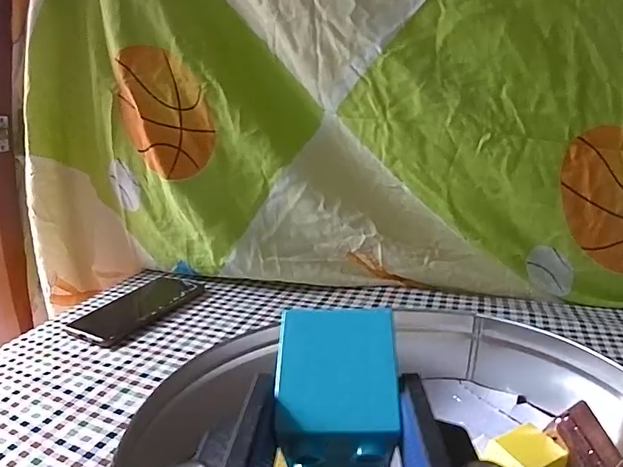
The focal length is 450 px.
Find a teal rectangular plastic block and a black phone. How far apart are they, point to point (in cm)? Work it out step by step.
Teal rectangular plastic block: pixel (336, 382), depth ≈ 11.1 cm
Black phone: pixel (136, 310), depth ≈ 43.3 cm
Gap in the image plane ≈ 20.6 cm
Depth gap = 43.3 − 11.1 = 32.2 cm
Distance = √(gap in the image plane² + depth gap²) = √(20.6² + 32.2²) = 38.2 cm
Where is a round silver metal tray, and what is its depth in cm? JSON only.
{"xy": [173, 404], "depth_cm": 21.5}
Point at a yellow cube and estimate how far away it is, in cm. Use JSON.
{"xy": [526, 456], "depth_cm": 16.4}
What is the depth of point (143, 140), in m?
0.472
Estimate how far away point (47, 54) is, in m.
0.447
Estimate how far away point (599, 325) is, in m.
0.416
